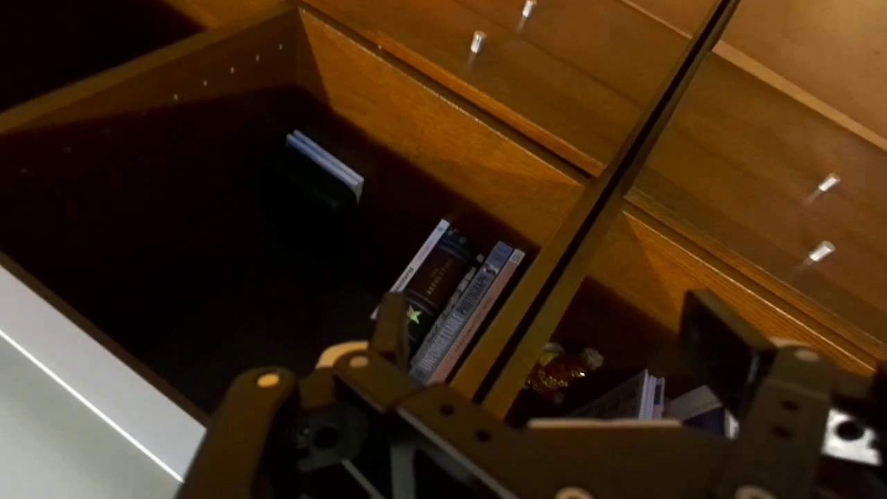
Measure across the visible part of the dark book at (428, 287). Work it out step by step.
Actual span: about 4.4 cm
Edge pixels: (412, 277), (448, 300)
Span in pixels = sqrt((448 - 412)^2 + (300 - 277)^2) = 43 px
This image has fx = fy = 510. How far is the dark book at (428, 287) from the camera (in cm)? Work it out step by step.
Depth = focal length * actual span / span in pixels = 510 * 4.4 / 43 = 52.2 cm
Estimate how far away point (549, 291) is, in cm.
38.4
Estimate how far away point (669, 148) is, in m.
0.51
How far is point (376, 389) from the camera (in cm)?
10.6
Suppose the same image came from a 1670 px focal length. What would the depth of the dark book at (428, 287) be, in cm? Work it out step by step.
Depth = focal length * actual span / span in pixels = 1670 * 4.4 / 43 = 170.9 cm
